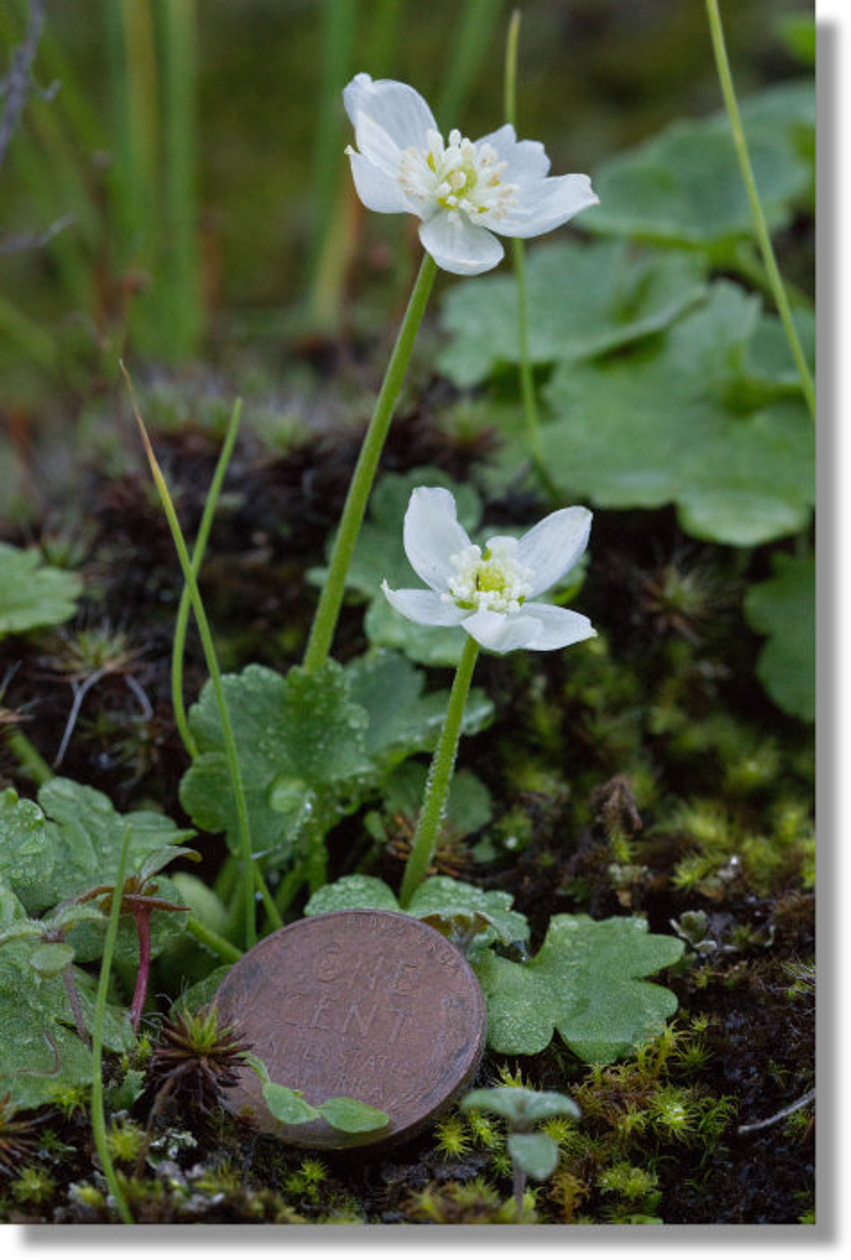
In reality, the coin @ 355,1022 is 1.9 centimetres wide.
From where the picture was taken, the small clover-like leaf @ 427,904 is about 13.2 centimetres away.
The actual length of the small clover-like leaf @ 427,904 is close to 1.6 centimetres.
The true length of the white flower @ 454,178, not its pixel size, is 1.7 centimetres.
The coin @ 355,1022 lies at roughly 12.5 centimetres from the camera.
